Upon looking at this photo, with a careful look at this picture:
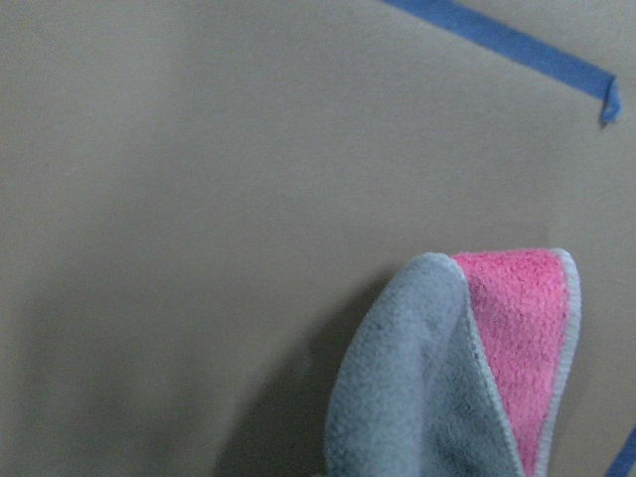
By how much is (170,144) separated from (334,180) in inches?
2.55

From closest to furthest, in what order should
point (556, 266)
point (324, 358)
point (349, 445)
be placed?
point (349, 445)
point (556, 266)
point (324, 358)

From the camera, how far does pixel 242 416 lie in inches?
7.89

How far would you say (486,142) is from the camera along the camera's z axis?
0.177 metres

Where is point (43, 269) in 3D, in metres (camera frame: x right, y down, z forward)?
(-0.113, 0.013, 0.188)

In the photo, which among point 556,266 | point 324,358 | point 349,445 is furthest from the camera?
point 324,358

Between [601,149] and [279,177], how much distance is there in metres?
0.125

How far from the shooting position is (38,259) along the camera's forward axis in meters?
0.187

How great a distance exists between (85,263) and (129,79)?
76mm

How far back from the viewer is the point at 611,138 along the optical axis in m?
0.176

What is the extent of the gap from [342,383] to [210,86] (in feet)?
0.387

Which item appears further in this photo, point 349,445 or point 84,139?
point 84,139

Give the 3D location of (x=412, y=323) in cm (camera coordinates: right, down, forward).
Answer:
(3.1, 2.9, 15.4)

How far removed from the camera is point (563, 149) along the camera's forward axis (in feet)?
0.581

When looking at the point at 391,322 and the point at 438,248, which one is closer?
the point at 391,322

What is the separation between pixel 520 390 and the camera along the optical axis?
171 millimetres

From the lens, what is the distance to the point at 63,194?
182 millimetres

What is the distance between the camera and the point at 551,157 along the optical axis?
17.8cm

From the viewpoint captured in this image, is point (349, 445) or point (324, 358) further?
point (324, 358)

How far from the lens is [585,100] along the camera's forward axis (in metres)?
0.173

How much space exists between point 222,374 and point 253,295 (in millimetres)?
38

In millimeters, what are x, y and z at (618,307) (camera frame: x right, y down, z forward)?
(124, 29, 190)

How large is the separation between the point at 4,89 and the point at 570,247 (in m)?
0.229
